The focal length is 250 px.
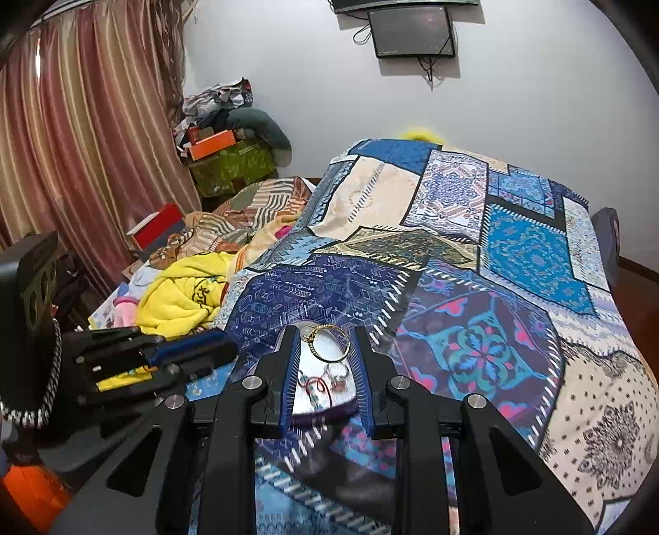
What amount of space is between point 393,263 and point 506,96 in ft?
4.009

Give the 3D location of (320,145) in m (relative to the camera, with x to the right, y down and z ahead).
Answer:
(-0.006, -0.803, 1.476)

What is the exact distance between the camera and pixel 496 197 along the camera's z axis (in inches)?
18.43

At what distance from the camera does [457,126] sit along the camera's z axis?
1001 mm

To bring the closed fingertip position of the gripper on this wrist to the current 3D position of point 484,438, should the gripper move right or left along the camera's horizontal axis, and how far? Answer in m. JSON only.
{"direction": "right", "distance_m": 0.044}

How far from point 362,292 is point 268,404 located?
0.219 meters

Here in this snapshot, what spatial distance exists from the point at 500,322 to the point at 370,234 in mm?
298

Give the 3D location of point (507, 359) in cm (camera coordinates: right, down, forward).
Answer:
(18.0, 8.5, 18.7)

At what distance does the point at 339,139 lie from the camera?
138.9 cm

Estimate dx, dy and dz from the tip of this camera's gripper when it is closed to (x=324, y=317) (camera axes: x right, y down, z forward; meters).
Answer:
(0.002, 0.013, 0.147)

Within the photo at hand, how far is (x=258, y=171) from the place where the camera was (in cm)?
155.7

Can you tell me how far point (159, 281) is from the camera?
1.521 ft

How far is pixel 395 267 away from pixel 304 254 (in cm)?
13.5

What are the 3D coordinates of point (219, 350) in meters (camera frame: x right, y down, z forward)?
(-0.064, 0.049, 0.147)

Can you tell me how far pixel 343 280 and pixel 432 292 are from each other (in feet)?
0.334

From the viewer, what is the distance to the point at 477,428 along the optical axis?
5.3 cm

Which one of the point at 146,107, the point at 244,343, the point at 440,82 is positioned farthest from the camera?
the point at 146,107

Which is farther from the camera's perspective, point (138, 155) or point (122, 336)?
point (138, 155)

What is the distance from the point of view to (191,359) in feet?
0.432

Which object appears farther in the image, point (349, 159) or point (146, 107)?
point (146, 107)

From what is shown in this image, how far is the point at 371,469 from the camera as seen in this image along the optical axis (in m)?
0.158

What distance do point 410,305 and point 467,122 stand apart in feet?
4.030

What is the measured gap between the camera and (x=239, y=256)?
507 mm

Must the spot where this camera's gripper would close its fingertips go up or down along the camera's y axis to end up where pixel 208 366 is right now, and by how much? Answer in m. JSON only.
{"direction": "down", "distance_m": 0.019}

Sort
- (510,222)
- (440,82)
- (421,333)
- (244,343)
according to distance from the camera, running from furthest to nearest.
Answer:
(440,82), (510,222), (244,343), (421,333)

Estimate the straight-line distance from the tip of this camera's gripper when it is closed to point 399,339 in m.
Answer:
0.138

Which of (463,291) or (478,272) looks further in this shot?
(478,272)
